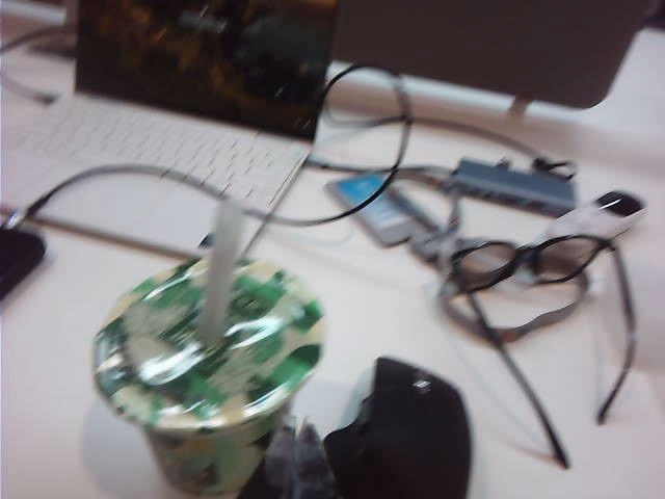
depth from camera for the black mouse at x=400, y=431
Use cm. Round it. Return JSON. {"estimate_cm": 23}
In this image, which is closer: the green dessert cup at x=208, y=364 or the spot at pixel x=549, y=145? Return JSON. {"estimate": "green dessert cup at x=208, y=364"}
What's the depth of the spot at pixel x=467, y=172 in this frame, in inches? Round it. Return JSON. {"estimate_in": 19}
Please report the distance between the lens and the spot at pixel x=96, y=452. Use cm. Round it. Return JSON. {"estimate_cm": 25}
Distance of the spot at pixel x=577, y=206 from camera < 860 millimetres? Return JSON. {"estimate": true}
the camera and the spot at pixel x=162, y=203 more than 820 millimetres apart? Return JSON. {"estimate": false}
